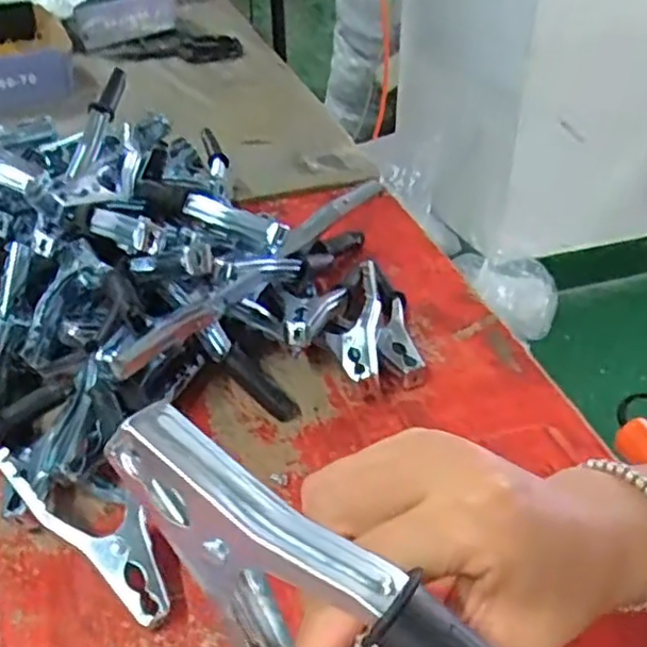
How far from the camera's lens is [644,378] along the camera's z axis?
1835 mm

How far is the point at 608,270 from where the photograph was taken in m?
2.115

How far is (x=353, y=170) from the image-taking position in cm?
81.6

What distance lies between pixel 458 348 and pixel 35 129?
1.428ft

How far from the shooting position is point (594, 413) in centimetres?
170.0

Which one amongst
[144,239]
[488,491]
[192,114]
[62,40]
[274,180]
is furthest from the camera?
[62,40]

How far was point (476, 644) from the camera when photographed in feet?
0.549

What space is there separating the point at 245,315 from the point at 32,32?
3.098 feet

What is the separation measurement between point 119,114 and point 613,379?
4.551ft

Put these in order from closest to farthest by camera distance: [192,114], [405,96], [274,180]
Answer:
1. [274,180]
2. [192,114]
3. [405,96]

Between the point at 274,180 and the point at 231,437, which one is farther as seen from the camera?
the point at 274,180

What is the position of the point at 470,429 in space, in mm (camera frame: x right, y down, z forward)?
(102, 74, 492)

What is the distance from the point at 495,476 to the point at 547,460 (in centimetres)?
28.3

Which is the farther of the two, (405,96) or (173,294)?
(405,96)

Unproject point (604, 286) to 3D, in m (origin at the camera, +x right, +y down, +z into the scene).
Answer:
(0.816, -0.105, 2.089)

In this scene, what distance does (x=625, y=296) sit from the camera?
2.095m

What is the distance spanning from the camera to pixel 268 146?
0.884m

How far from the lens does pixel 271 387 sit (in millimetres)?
494

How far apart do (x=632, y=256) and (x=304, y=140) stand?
1542 mm

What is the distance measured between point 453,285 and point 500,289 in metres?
1.177

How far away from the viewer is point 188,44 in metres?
1.231

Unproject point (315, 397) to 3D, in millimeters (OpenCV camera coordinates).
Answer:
(-6, 55, 517)
